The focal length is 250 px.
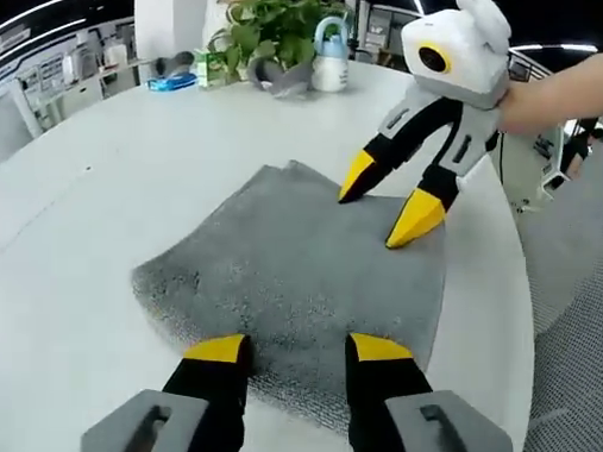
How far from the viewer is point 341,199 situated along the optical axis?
8.50 inches

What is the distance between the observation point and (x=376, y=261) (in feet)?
0.554

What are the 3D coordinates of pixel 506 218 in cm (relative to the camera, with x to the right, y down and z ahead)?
(27.7, -0.9, 25.8)

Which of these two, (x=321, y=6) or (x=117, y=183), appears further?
(x=321, y=6)

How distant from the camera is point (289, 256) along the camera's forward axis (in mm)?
172

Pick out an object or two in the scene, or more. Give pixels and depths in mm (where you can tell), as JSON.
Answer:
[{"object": "white table", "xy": [79, 231]}, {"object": "small watering can", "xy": [332, 56], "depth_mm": 518}]

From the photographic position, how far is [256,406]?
0.364 feet

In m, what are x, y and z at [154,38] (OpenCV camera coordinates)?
(-1.910, -2.384, 2.131)

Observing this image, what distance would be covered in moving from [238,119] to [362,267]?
1.156 feet

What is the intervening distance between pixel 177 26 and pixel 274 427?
3404 mm

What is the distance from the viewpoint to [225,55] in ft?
1.702

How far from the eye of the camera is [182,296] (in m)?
0.136

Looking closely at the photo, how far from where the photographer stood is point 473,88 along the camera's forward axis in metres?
0.126

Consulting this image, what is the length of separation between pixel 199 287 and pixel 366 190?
15.9cm

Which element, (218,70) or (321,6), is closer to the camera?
(321,6)

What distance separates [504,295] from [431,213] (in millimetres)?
124

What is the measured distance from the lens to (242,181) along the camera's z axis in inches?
10.41

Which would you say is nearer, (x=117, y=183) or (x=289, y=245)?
(x=289, y=245)
